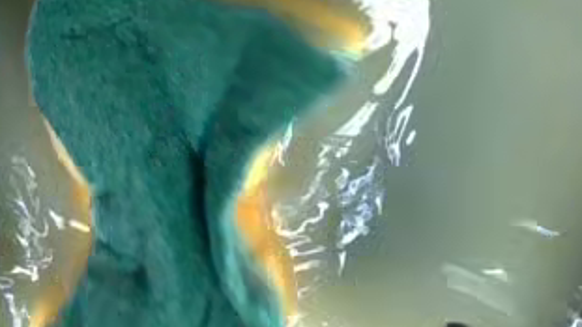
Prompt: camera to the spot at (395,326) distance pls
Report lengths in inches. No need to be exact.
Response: Its depth is about 8 in.

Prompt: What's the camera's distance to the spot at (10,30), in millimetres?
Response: Around 150 mm.

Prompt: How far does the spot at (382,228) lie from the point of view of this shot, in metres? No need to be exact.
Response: 0.18 m, roughly.

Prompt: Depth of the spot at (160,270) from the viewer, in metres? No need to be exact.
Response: It's roughly 0.14 m from the lens.

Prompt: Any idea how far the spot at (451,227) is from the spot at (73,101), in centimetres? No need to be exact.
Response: About 11 cm apart.

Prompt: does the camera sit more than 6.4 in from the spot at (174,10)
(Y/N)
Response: N.

